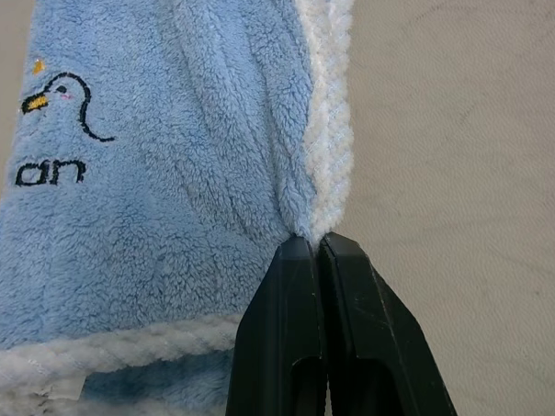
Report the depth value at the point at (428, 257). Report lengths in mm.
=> 101 millimeters
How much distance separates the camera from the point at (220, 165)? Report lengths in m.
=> 0.103 meters
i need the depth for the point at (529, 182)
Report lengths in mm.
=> 103 millimeters
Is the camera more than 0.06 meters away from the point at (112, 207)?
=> Yep
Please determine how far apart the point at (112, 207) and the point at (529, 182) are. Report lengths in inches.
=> 4.7 inches
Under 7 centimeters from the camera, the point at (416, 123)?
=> Nope
